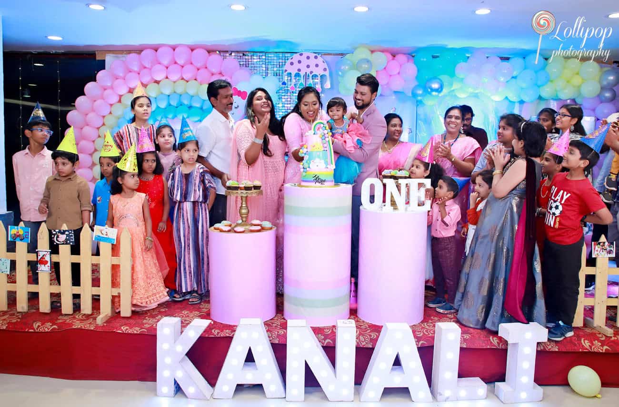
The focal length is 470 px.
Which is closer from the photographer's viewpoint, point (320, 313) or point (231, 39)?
point (320, 313)

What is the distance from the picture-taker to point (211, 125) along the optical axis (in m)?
3.78

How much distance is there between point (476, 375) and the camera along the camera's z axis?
2.85 metres

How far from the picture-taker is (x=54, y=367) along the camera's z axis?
294cm

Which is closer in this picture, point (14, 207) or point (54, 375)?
point (54, 375)

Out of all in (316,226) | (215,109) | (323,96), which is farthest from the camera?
(323,96)

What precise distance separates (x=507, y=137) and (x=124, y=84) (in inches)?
180

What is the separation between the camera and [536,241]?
2939 millimetres

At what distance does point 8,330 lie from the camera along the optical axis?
9.64 ft

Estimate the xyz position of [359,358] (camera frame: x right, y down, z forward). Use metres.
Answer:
(0.30, 0.92, 2.84)

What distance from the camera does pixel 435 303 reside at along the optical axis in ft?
10.9

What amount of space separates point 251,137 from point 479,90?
12.1 feet

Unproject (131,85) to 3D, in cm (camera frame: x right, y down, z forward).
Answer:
(-221, -146, 589)

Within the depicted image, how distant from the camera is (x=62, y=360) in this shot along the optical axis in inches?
115

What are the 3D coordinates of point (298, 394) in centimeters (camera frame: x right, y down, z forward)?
(-6, 105, 261)

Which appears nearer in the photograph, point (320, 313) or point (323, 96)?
point (320, 313)

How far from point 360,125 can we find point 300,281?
121 cm

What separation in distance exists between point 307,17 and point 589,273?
3.45 meters

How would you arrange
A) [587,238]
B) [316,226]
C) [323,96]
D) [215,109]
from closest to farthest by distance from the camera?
1. [316,226]
2. [215,109]
3. [587,238]
4. [323,96]

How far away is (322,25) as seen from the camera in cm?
513

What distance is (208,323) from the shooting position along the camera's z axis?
2.72 m

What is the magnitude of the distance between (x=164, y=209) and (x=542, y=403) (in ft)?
9.02

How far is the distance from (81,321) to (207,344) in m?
0.83
